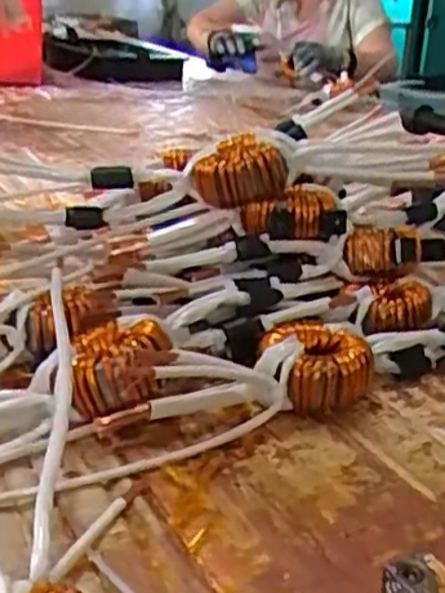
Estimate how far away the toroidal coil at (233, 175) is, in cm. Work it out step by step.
Opposite edges: (190, 170), (289, 170)
Actual size ≈ 8.3 cm
Apparent size = 289 − 190 = 99 px
Focal length ≈ 790 px
Depth = focal length × actual size / apparent size = 790 × 8.3 / 99 = 66.2 cm
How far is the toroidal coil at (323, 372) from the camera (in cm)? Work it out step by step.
Opposite edges: (259, 355), (373, 355)
Actual size ≈ 8.2 cm
Apparent size = 373 − 259 = 114 px
Depth = focal length × actual size / apparent size = 790 × 8.2 / 114 = 56.8 cm
